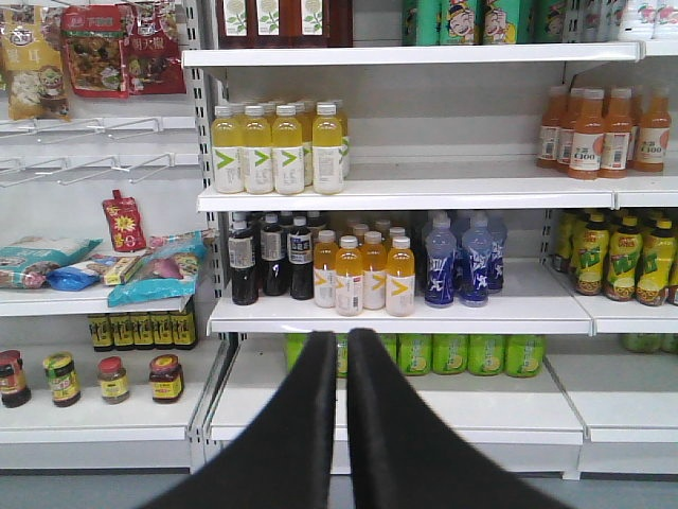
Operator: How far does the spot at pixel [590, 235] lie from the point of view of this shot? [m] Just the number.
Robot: 1.25
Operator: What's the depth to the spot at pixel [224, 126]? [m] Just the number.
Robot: 1.09
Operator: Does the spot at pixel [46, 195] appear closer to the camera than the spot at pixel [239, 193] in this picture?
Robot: nope
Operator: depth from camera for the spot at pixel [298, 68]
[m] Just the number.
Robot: 1.31
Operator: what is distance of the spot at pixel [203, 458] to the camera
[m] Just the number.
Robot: 1.28
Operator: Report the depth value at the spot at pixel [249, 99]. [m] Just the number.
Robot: 1.36
